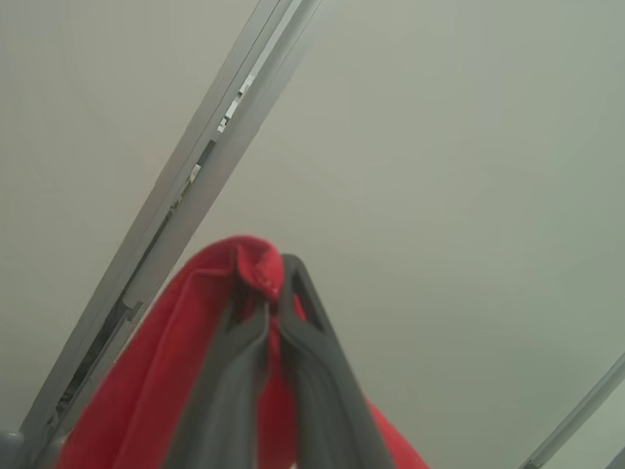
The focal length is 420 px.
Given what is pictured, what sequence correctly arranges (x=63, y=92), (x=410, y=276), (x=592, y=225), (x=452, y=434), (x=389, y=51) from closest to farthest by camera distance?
1. (x=63, y=92)
2. (x=389, y=51)
3. (x=410, y=276)
4. (x=592, y=225)
5. (x=452, y=434)

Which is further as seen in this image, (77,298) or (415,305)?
(415,305)

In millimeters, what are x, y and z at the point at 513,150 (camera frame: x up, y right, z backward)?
(125, 299, -653)

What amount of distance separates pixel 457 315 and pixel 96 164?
0.61m

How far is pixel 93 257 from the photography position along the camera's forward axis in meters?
0.49

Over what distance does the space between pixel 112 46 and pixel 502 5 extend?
0.48 m

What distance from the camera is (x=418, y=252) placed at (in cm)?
66.7

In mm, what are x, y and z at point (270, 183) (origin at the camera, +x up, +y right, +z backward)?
(65, -54, -540)

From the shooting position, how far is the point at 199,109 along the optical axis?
46.2 centimetres

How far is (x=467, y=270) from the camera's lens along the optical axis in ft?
2.36

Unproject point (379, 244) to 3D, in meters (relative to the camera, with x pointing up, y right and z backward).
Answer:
(-0.014, 0.097, -0.637)

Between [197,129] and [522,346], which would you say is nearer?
[197,129]

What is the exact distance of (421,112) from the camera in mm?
573

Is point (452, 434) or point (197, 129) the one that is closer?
point (197, 129)

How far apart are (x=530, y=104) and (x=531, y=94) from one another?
13mm

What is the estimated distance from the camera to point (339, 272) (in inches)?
24.84

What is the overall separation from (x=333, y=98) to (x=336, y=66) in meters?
0.04

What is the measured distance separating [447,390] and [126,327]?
581 mm

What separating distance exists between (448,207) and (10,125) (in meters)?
0.57

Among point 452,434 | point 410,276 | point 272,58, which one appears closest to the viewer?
point 272,58

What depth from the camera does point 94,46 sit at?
398 mm

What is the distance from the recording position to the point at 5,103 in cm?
39.1

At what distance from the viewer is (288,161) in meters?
0.54
